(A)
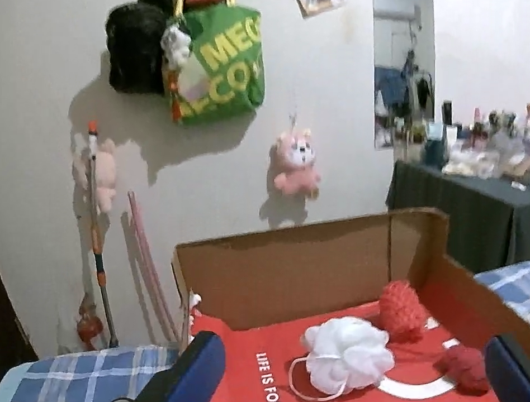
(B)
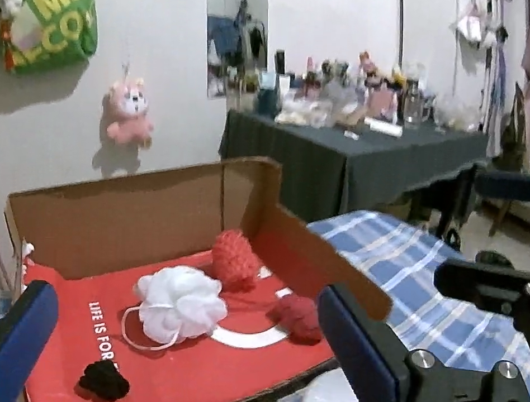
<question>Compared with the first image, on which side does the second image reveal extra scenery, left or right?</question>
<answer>right</answer>
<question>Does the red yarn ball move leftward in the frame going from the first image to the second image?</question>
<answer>yes</answer>
